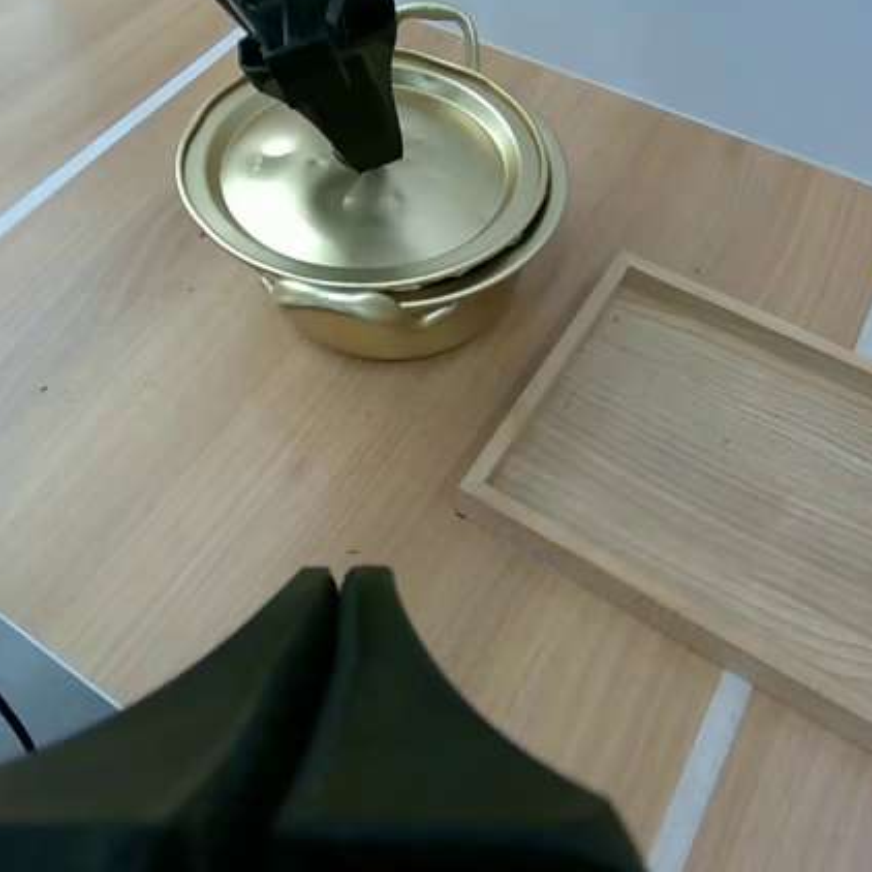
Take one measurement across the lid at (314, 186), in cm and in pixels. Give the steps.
Actual size: about 16.6 cm
Opposite edges: (190, 210), (539, 143)
Apparent size = sqrt((539 - 190)^2 + (210 - 143)^2) = 355 px
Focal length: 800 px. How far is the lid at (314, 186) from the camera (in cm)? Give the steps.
Depth = focal length * actual size / apparent size = 800 * 16.6 / 355 = 37.4 cm
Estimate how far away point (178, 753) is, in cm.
6.2
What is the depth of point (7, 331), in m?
0.41
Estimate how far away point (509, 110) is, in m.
0.40
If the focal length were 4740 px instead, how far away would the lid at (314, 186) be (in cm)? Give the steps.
Depth = focal length * actual size / apparent size = 4740 * 16.6 / 355 = 221.6 cm
